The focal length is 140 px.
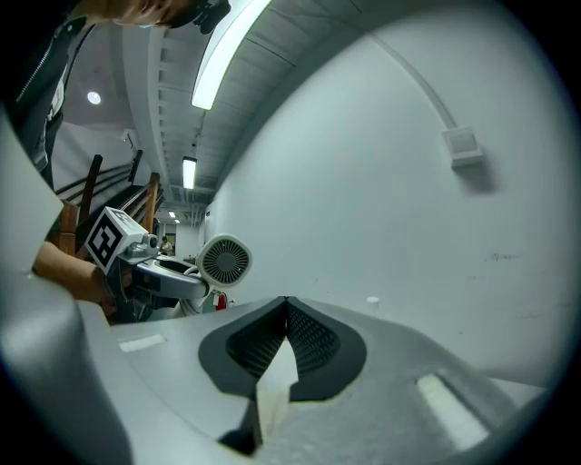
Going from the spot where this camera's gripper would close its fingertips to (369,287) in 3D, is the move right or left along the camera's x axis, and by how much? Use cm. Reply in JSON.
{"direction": "right", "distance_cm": 25.7}

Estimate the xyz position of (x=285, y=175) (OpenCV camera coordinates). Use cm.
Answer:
(-2.0, -31.1, 75.8)

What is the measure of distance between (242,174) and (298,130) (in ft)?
2.835

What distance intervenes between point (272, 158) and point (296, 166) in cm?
30.0

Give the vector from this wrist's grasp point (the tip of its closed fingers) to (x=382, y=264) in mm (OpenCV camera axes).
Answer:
(281, 49, 244)

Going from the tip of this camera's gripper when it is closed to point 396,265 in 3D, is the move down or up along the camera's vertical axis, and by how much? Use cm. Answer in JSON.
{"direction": "down", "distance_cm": 4.6}

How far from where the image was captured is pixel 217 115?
1246mm

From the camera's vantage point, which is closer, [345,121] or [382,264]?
[382,264]

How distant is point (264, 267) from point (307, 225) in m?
0.450

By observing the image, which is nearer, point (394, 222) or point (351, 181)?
point (394, 222)

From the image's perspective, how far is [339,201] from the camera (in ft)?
1.576

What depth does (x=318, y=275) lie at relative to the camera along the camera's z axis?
538mm

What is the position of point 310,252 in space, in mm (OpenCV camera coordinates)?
(90, 95, 583)

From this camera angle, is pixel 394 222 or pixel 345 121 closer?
pixel 394 222

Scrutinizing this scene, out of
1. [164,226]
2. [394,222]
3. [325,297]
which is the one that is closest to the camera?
[394,222]

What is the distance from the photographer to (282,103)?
85.4 cm

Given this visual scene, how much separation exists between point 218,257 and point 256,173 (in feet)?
3.460

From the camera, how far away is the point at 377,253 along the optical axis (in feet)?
1.205

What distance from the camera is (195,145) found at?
168.4 centimetres

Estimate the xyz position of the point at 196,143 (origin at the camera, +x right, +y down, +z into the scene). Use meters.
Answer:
(-1.390, -1.307, 1.635)

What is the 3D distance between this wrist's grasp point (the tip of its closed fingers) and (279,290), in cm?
69.5

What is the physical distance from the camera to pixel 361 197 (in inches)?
16.32

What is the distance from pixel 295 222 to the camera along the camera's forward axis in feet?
2.187

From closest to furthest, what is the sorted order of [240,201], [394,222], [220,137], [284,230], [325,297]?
[394,222] < [325,297] < [284,230] < [240,201] < [220,137]

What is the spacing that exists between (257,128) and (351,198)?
131.0cm

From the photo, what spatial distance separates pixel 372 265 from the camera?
37.5cm

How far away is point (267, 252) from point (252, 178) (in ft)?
2.215
